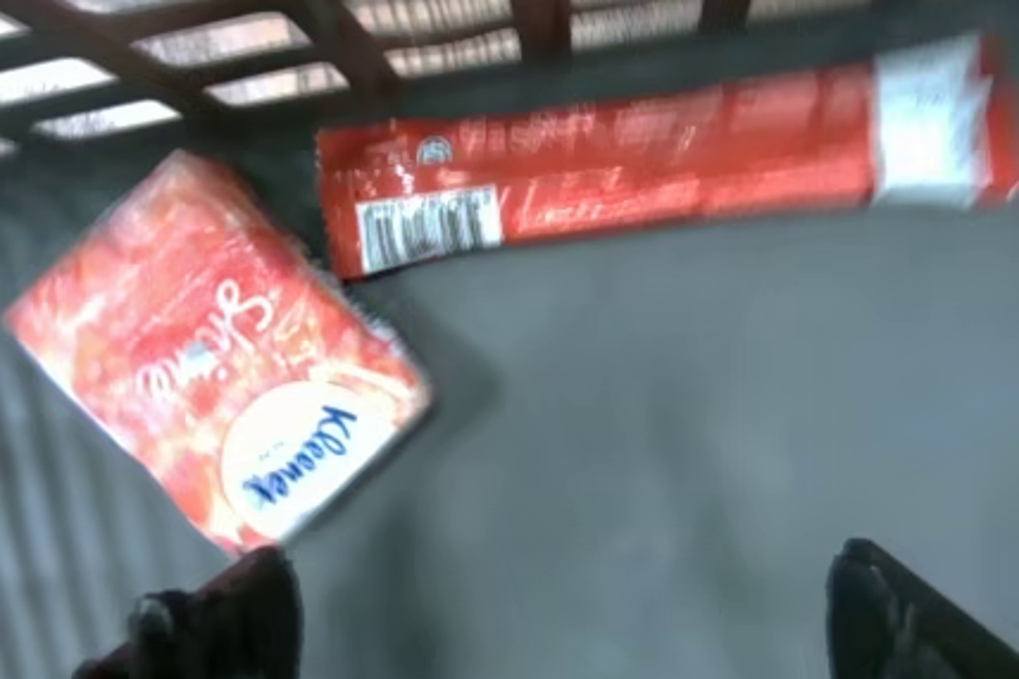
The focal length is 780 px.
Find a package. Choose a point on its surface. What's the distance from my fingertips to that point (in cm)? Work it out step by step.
Where the fingertips would meet: pixel (560, 587), depth: about 9.5 cm
Package: pixel (182, 322), depth: about 15.6 cm
Forward = object depth - fingertip depth = 15.6 - 9.5 = 6.1 cm
Right of the fingertips: about -7.7 cm
Down from the fingertips: about -3.2 cm
Distance = sqrt(forward^2 + right^2 + down^2) = sqrt(6.1^2 + (-7.7)^2 + (-3.2)^2) = 10.3 cm
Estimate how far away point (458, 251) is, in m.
0.178
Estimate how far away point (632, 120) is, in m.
0.167
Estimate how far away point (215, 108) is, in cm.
15.5
